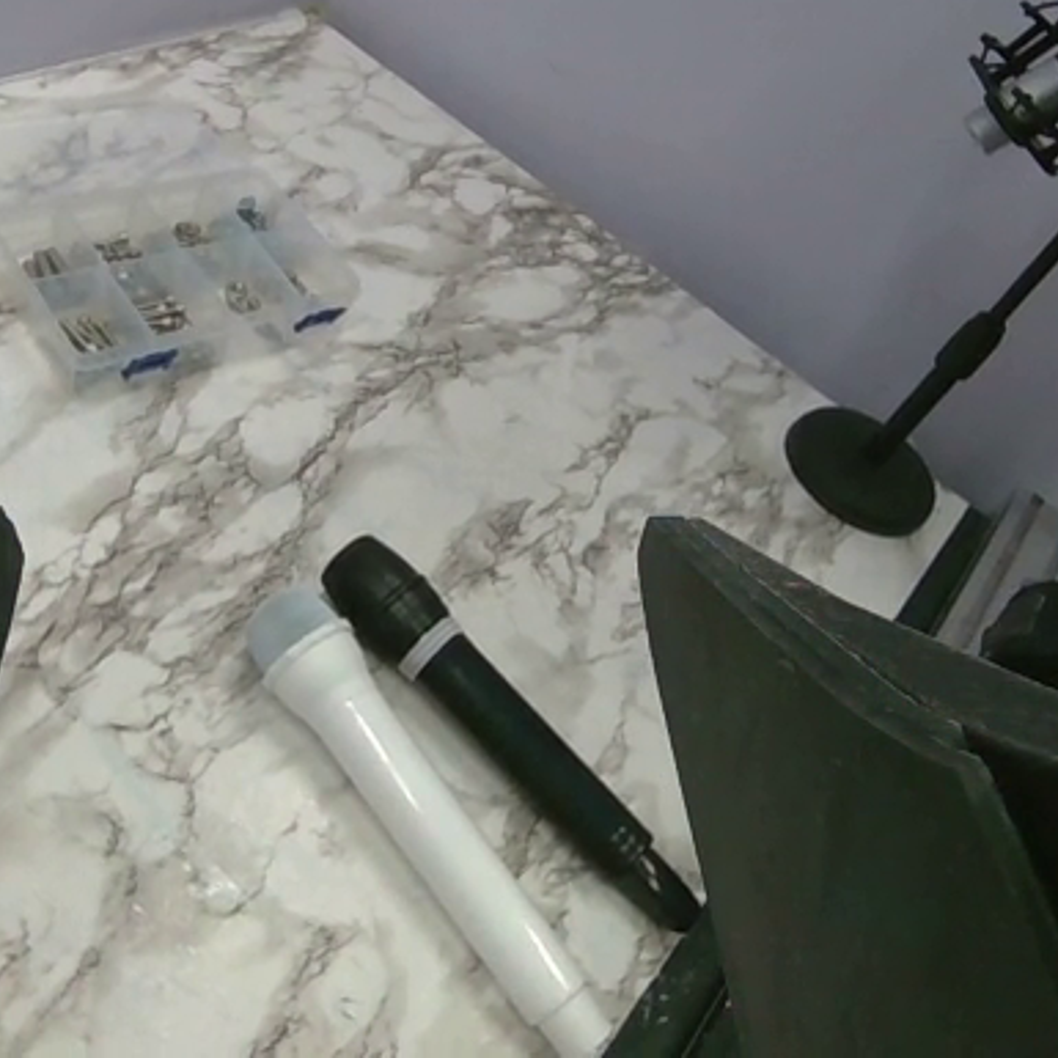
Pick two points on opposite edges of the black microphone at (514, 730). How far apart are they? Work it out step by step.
Real span ≈ 23.2 cm
Endpoints: (338, 554), (696, 911)
Apparent span = √((696 - 338)² + (911 - 554)²) = 506 px
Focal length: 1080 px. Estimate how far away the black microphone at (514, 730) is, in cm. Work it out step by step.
Distance = focal length × real span / apparent span = 1080 × 23.2 / 506 = 49.5 cm
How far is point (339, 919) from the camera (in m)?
0.46
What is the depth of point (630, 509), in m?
0.68
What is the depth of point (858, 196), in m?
0.79
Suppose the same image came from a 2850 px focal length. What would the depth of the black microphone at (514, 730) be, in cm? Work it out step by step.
Distance = focal length × real span / apparent span = 2850 × 23.2 / 506 = 130.7 cm
